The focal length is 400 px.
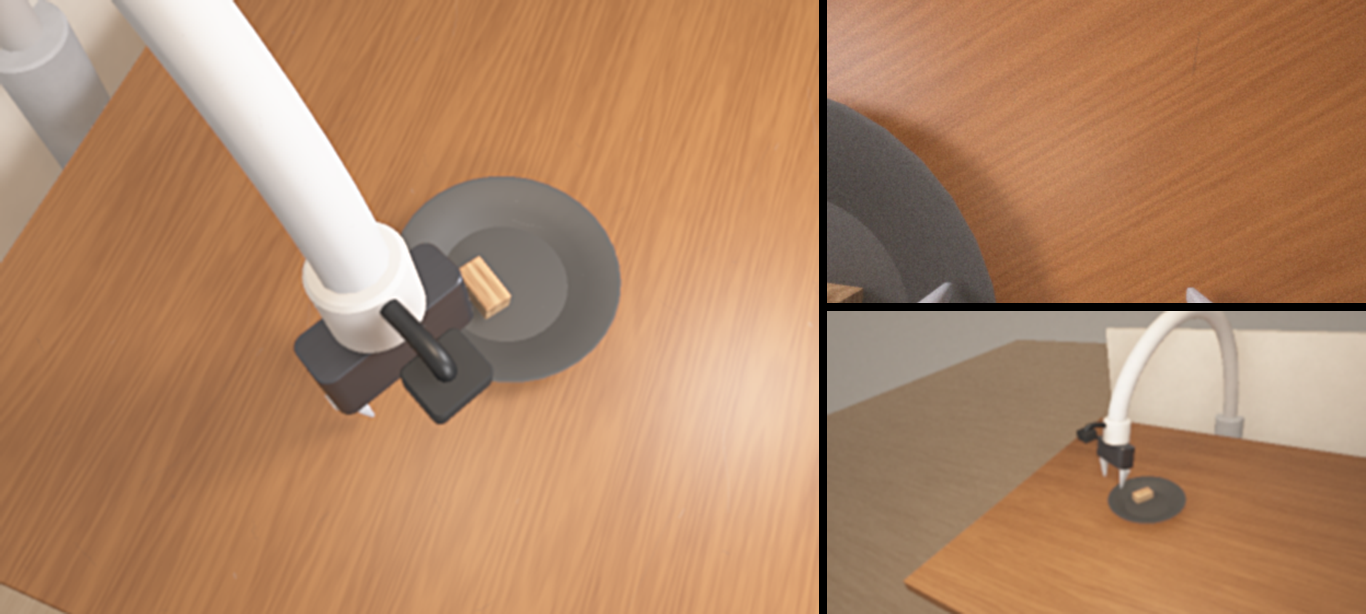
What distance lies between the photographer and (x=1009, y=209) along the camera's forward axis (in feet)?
0.49

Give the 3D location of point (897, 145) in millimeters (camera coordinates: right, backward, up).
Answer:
(-66, -129, 2)

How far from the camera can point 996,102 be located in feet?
0.49

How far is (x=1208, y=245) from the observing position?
0.15 meters

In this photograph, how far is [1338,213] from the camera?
0.15 metres

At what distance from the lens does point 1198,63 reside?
5.78 inches

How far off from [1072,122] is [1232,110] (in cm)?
5.7

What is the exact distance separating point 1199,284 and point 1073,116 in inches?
3.01

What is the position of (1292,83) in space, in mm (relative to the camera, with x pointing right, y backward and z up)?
(67, -146, 23)

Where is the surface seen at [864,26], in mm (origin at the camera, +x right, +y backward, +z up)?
(-89, -150, 48)

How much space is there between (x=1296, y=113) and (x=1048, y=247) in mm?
100

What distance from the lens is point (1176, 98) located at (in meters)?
0.15

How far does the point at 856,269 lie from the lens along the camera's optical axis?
5.79 inches

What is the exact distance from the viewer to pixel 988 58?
5.86 inches

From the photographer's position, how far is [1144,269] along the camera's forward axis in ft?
0.49
